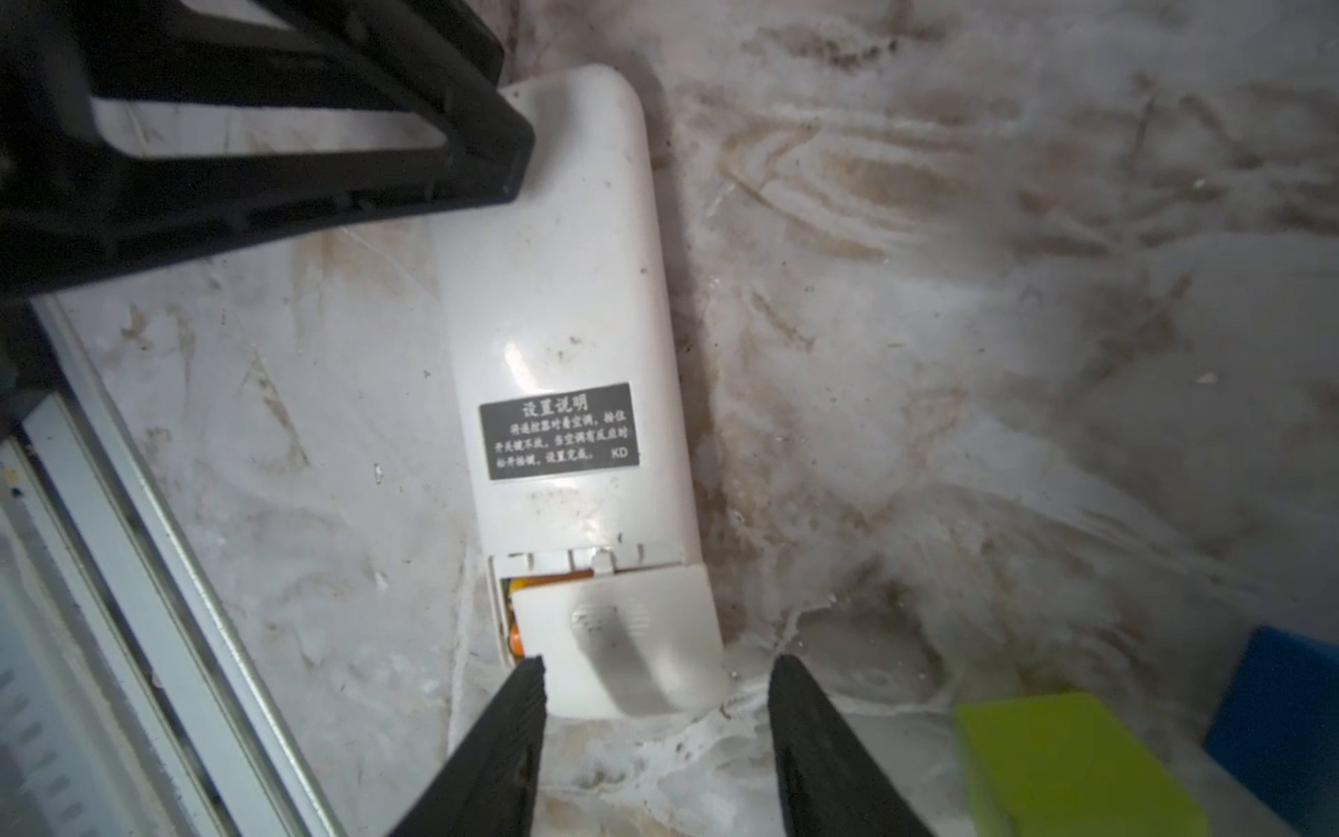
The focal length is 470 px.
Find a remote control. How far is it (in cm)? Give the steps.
Pixel: (565, 289)
Edge pixels: (460, 415), (678, 382)
Apparent size = sqrt((678 - 460)^2 + (415 - 382)^2) = 220 px
True size ≈ 5.2 cm
Depth = focal length * true size / apparent size = 470 * 5.2 / 220 = 11.1 cm
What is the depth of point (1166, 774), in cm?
8.5
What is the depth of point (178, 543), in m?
0.160
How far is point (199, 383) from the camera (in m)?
0.151
